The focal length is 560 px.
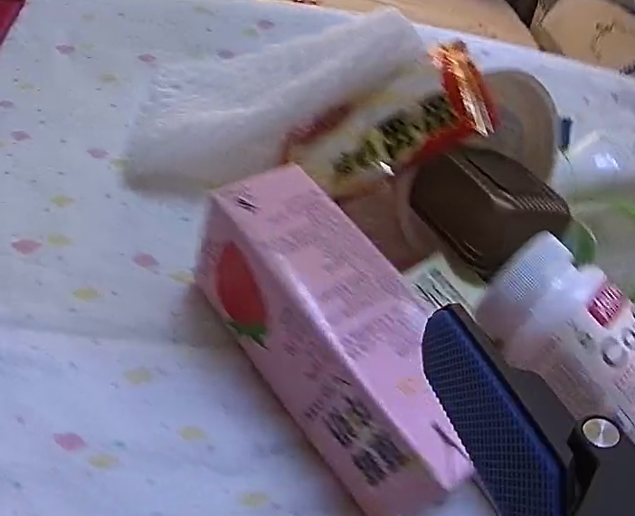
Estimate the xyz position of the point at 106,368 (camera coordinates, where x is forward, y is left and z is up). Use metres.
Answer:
(0.180, 0.070, -0.040)

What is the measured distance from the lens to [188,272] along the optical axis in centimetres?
21.6

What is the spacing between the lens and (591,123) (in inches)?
15.06

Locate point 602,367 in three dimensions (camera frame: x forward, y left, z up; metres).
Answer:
(0.152, -0.088, -0.036)

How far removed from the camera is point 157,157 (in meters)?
0.24

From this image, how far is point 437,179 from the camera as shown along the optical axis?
0.726 feet

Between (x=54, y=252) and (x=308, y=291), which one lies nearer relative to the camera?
(x=308, y=291)

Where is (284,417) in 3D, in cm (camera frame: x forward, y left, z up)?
(18.9, 1.0, -5.6)

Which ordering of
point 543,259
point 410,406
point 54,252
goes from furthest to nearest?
1. point 54,252
2. point 543,259
3. point 410,406

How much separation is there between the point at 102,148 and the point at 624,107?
1.355 ft

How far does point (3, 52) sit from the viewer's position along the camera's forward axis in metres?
0.26

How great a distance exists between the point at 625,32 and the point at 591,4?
22.6 centimetres

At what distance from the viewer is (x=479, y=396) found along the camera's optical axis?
0.10 meters

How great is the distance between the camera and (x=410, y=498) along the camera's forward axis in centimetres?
15.4

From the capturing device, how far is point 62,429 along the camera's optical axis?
161 millimetres

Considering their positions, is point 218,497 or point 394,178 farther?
point 394,178

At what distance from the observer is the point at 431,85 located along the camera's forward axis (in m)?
0.22

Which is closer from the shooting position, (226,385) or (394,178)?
(226,385)

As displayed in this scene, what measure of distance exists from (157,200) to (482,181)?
0.14m

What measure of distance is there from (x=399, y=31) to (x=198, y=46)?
0.13m

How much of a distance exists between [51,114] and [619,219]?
286 mm

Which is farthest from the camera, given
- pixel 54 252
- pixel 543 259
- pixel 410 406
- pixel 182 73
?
pixel 182 73

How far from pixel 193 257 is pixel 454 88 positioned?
124mm
